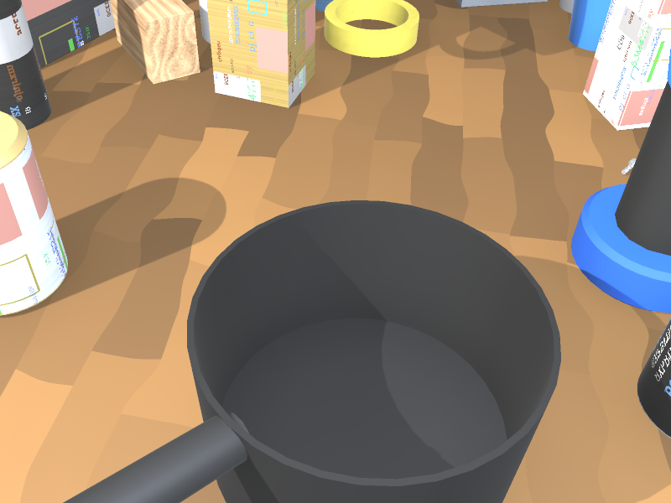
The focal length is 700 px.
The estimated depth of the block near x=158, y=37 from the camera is 627 mm.
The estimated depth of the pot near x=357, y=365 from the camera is 416 mm.
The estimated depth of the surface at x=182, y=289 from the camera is 462 mm.
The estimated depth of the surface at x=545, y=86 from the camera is 674 mm.
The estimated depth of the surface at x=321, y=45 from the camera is 721 mm.
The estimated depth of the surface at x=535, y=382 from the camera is 338 mm.
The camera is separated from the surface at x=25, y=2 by 627 mm.
